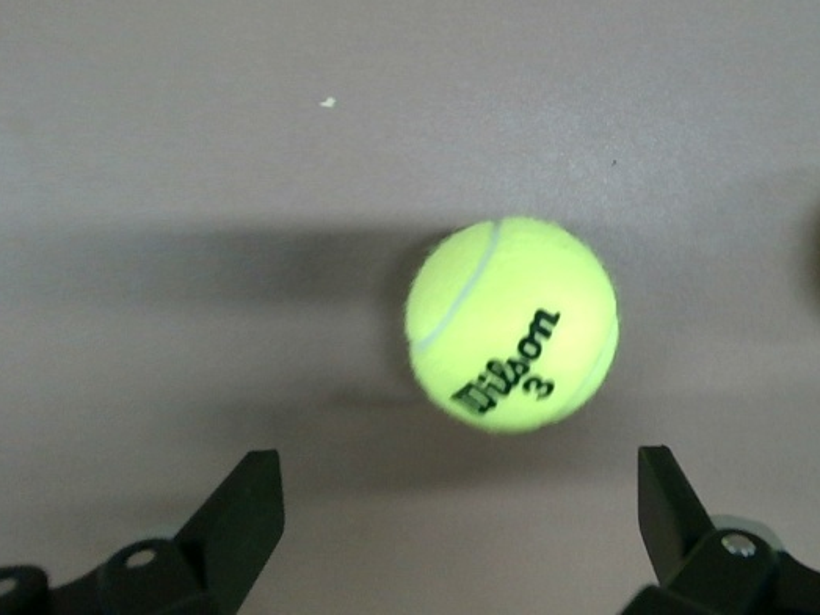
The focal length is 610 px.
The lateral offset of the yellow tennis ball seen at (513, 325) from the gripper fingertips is 14 mm to the right.
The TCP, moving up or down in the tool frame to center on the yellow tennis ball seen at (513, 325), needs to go 36 mm up.
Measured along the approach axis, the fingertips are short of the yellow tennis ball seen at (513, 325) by 8 mm.
